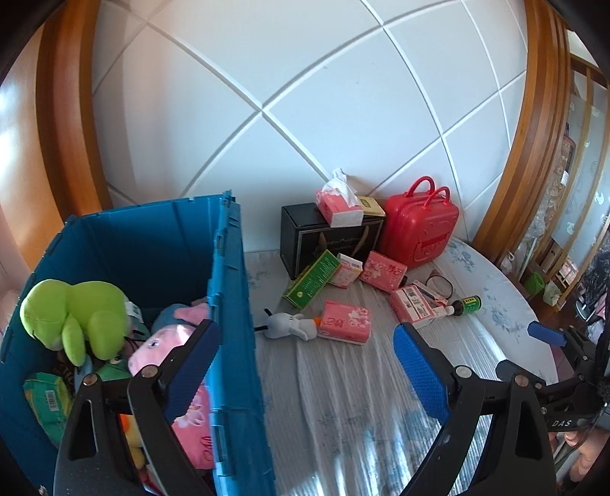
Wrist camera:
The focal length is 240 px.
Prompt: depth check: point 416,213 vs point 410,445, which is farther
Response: point 416,213

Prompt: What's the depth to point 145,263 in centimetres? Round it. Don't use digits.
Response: forty-five centimetres

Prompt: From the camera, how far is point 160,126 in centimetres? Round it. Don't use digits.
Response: forty-four centimetres

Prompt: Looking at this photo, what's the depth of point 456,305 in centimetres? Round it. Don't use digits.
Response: sixty-one centimetres

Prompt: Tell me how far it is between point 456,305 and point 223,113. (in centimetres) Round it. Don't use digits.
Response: eighty-five centimetres

